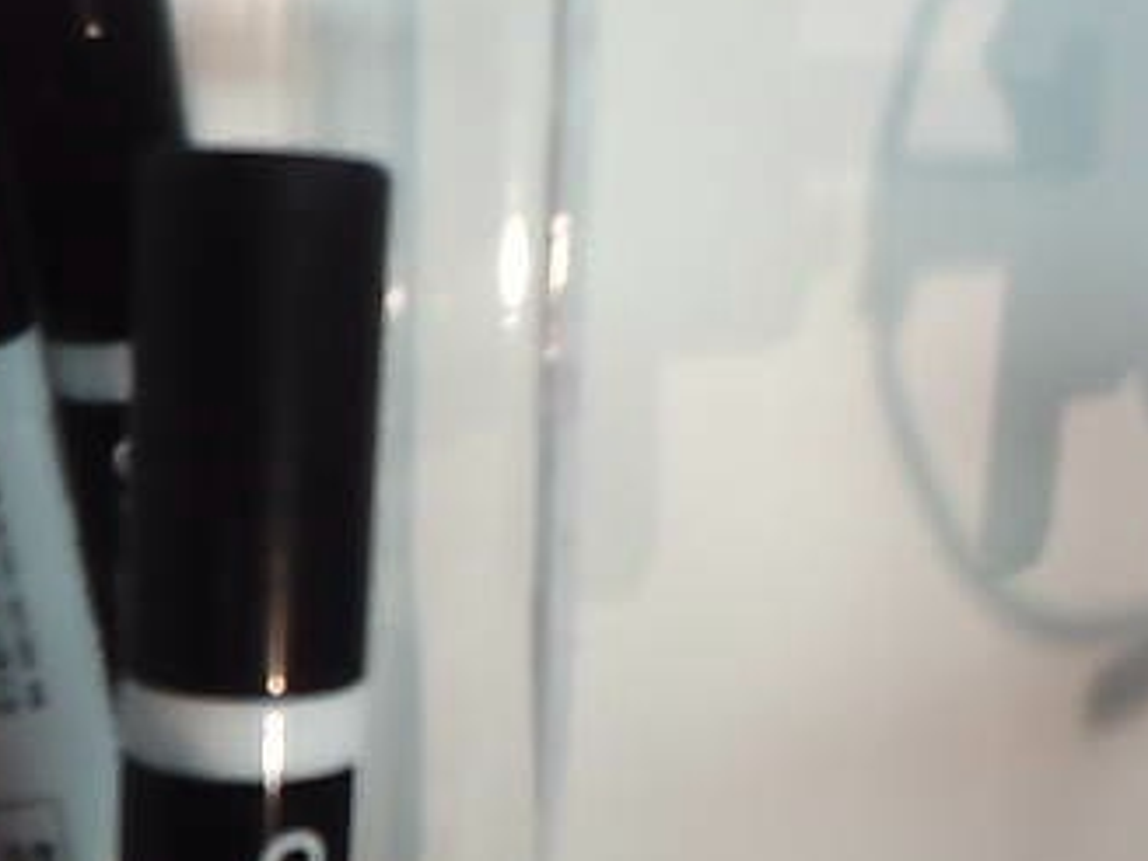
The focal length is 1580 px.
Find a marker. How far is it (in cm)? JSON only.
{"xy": [253, 243], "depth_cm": 8.1}
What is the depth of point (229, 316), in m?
0.08
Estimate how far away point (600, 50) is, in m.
0.17
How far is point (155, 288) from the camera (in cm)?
8.3
